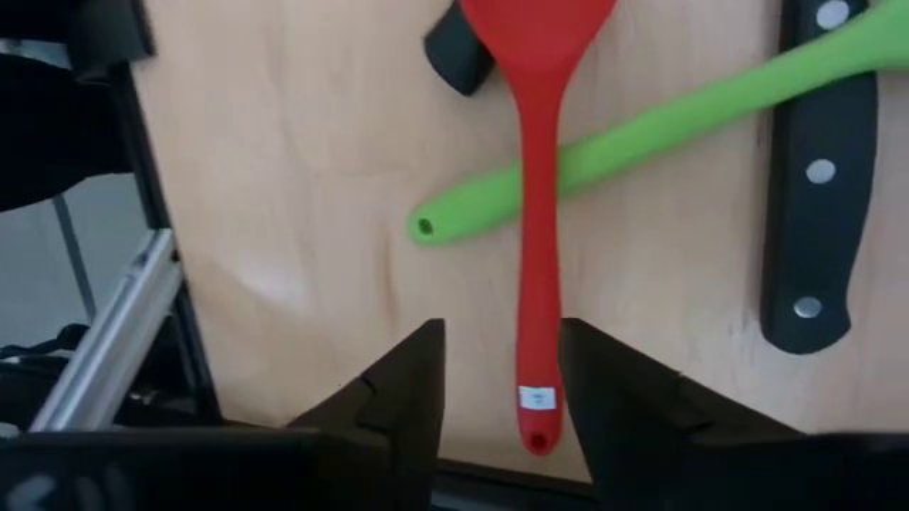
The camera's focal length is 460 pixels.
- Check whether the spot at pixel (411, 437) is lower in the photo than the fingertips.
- yes
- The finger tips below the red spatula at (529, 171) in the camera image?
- yes
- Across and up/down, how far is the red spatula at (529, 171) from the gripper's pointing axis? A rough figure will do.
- right: 1 centimetre, then up: 3 centimetres
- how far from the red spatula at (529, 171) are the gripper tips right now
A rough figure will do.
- 5 centimetres
